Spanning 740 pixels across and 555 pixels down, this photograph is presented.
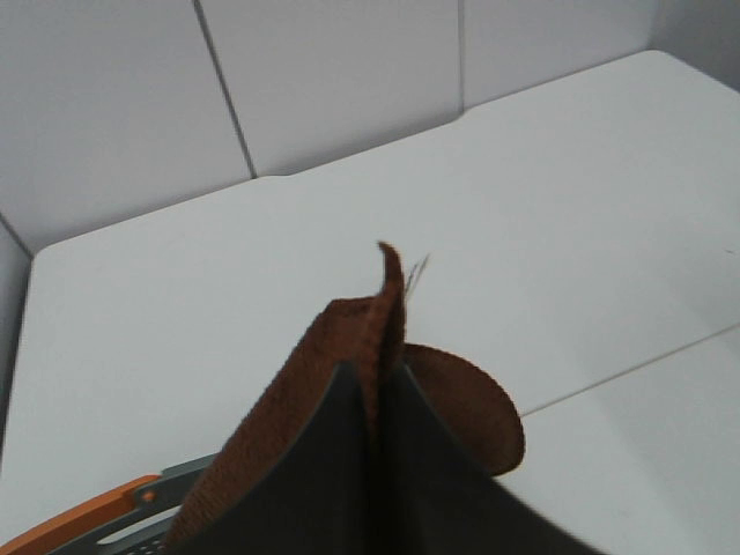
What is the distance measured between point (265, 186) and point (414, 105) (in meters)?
0.30

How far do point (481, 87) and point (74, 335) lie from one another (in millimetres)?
776

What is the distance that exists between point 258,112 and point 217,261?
24.9 centimetres

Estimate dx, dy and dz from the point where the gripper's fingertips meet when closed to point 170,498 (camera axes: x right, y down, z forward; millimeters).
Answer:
(-148, 153, 311)

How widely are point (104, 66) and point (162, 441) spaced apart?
1.678 ft

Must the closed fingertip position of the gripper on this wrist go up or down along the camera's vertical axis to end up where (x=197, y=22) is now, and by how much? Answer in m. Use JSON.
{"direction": "up", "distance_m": 0.352}

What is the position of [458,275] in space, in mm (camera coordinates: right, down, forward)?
(123, 32, 775)

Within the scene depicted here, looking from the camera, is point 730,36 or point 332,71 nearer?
point 332,71

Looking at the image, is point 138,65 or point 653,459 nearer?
point 653,459

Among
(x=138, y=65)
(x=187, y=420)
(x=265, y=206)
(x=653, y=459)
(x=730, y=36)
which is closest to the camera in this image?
(x=653, y=459)

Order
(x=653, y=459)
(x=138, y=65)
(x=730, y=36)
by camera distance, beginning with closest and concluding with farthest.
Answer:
(x=653, y=459), (x=138, y=65), (x=730, y=36)

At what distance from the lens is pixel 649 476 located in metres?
0.56

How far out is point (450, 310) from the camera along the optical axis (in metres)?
0.74

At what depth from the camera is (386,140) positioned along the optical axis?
103.3cm

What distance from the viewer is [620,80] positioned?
1.06m

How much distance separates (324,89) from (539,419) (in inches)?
23.61

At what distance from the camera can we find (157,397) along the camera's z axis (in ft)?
2.32

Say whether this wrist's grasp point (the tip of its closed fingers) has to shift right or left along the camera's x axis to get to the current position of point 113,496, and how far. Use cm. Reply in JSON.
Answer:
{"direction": "left", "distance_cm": 18.3}

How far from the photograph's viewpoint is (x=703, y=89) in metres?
0.99

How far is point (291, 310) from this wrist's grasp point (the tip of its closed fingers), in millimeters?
662

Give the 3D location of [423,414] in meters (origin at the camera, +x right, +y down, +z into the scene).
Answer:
(0.009, 0.026, 0.093)

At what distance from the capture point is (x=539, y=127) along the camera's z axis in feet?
3.25

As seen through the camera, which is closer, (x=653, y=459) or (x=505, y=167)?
(x=653, y=459)

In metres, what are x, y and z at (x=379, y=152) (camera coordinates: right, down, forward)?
(0.021, -0.178, 1.013)

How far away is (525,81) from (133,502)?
0.93m

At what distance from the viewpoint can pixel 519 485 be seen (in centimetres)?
57.0

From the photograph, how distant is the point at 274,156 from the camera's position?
3.203 feet
